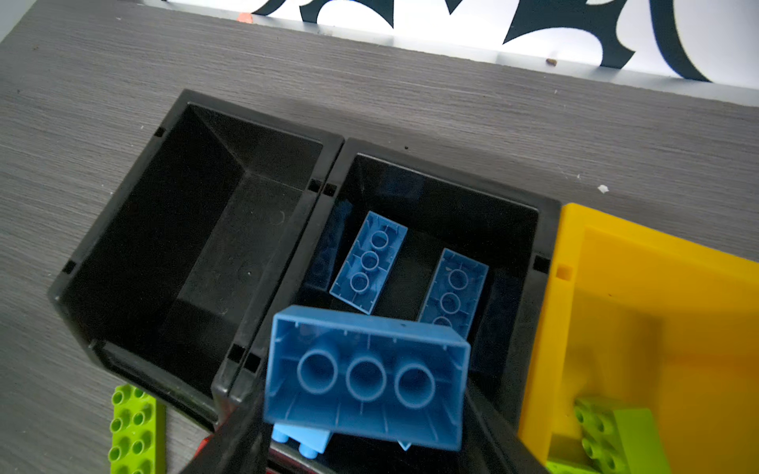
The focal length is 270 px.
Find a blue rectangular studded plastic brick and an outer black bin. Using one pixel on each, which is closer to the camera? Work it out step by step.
Blue rectangular studded plastic brick: at (359, 282), depth ≈ 18.5 cm
Outer black bin: at (188, 244), depth ≈ 21.1 cm
Depths: 18.5 < 21.1
Answer: blue rectangular studded plastic brick
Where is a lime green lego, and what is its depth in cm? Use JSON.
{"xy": [138, 423], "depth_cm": 18.3}
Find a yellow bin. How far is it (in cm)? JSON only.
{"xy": [646, 336], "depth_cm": 17.9}
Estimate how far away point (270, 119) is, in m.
0.169
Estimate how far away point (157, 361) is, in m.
0.168
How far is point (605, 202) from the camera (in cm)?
21.7
